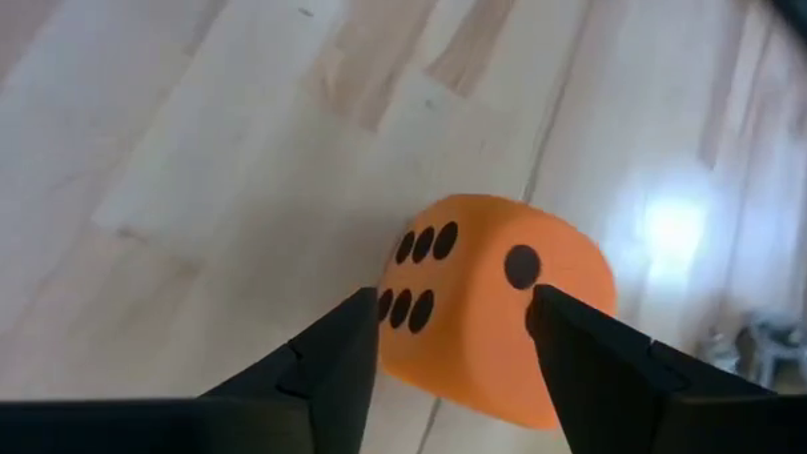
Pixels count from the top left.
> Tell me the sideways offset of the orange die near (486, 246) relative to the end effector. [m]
0.012m right
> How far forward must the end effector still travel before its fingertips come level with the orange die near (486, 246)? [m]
0.050m
